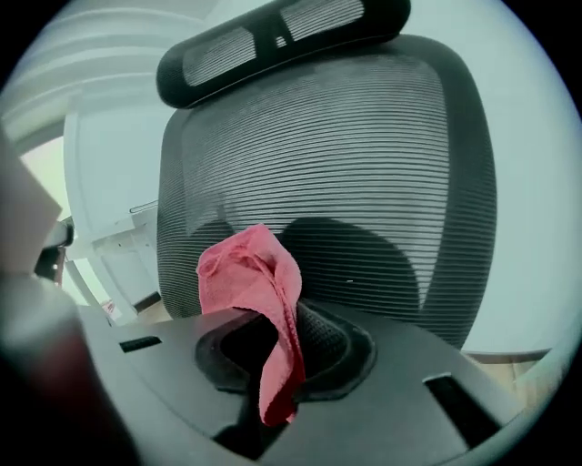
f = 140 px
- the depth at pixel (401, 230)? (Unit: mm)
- About 91 millimeters from the camera.
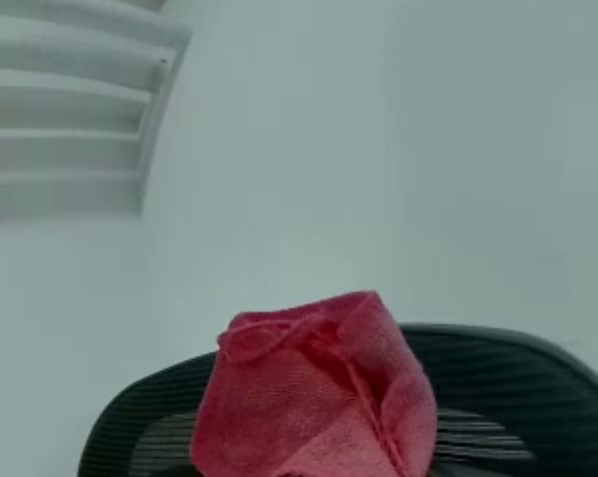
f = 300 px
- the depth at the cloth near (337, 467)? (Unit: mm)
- About 75 millimeters from the camera.
